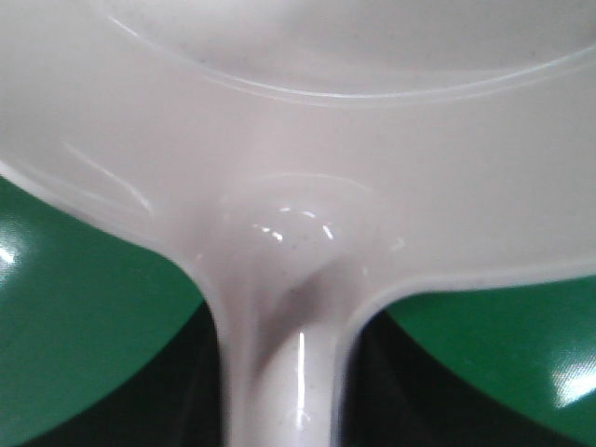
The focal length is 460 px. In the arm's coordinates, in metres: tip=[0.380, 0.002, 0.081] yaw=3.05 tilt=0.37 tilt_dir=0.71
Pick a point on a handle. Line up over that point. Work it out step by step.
Handle: at (280, 373)
Where the gripper would land: (286, 317)
Gap right in the image ≈ 0.003 m
Gap up in the image ≈ 0.001 m
Image right, in the arm's axes = (cos(yaw), sin(yaw)) = (cos(3.05), sin(3.05)) = (-0.996, 0.091)
Image up, in the arm's axes = (-sin(yaw), cos(yaw)) = (-0.091, -0.996)
Move = gap right × image right + gap up × image up = 0.003 × (-0.996, 0.091) + 0.001 × (-0.091, -0.996) = (-0.003, -0.001) m
New position = tip + move = (0.380, 0.002) + (-0.003, -0.001) = (0.377, 0.001) m
Distance to move = √((-0.003)² + (-0.001)²) = 0.003 m
Lined up before the move (within 0.02 m)? 0.003 < 0.02, so yes
